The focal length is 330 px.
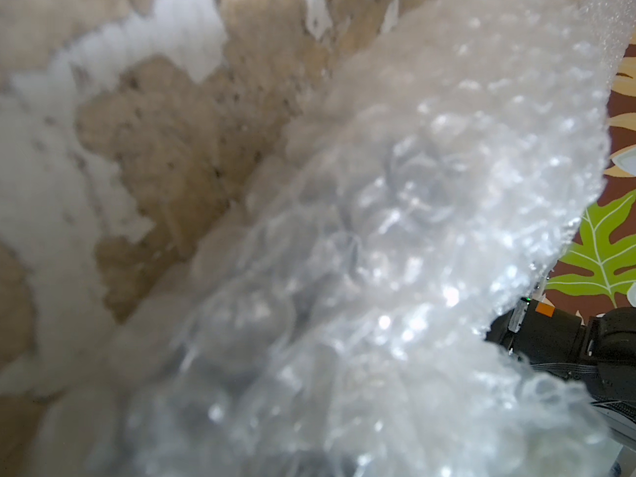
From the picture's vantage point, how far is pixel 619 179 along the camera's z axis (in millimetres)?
519

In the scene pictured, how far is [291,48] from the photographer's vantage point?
0.246 feet

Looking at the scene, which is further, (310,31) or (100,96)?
(310,31)

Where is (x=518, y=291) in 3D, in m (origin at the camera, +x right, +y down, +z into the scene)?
(0.050, 0.012, 0.080)

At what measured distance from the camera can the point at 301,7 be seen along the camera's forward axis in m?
0.073

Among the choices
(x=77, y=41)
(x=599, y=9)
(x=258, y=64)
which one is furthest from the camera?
(x=599, y=9)

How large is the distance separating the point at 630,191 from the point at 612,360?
36.1 cm

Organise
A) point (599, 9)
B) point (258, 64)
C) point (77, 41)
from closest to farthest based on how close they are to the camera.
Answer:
point (77, 41) < point (258, 64) < point (599, 9)

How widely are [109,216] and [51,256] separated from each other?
0.033ft

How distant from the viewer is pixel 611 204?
1.753 ft

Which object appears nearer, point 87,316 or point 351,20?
point 87,316

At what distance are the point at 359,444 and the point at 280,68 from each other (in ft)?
0.240

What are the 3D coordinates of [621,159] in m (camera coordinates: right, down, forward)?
(0.489, -0.119, 0.511)

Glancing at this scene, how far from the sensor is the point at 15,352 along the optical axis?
56 mm

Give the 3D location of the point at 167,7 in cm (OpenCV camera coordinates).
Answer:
(-2.5, -3.6, 5.5)

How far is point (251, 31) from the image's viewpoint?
6.7cm

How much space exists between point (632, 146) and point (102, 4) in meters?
0.702

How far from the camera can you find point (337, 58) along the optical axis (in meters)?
0.086

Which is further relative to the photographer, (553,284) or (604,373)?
(553,284)

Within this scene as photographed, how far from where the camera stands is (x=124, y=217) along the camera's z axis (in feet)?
0.201

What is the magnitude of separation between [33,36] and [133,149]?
1.8 cm

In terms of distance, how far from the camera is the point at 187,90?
6.2 cm

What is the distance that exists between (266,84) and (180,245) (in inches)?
1.49
